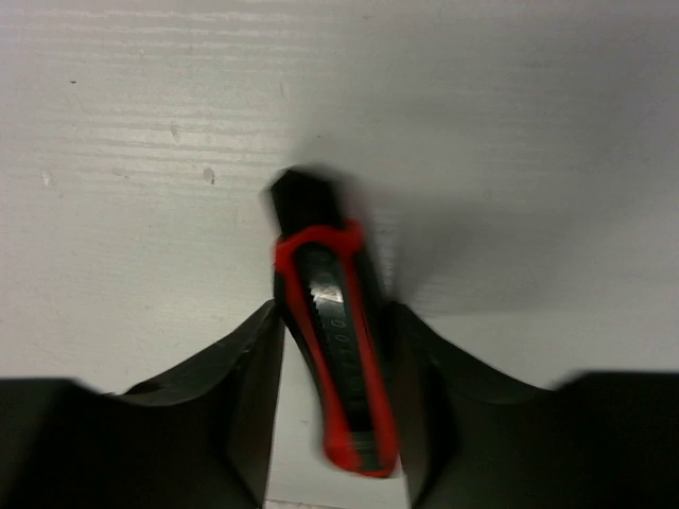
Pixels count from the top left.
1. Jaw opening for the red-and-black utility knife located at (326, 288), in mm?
28mm
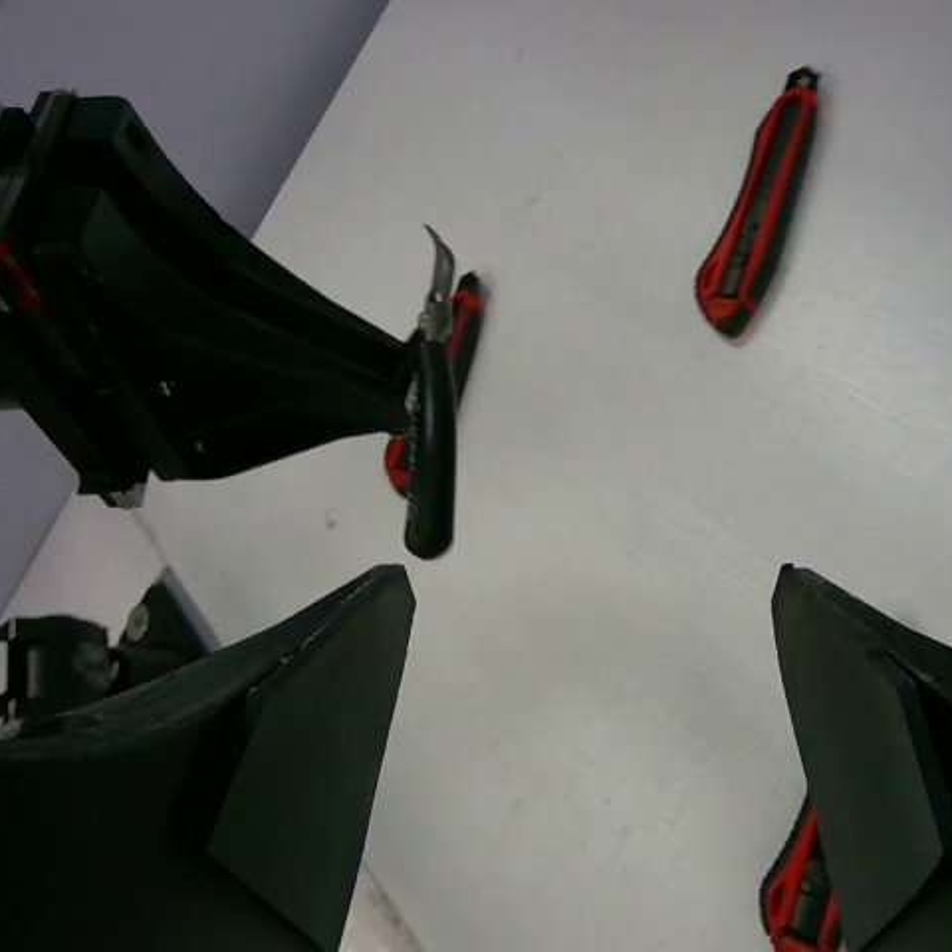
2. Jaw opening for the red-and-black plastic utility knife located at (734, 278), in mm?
31mm
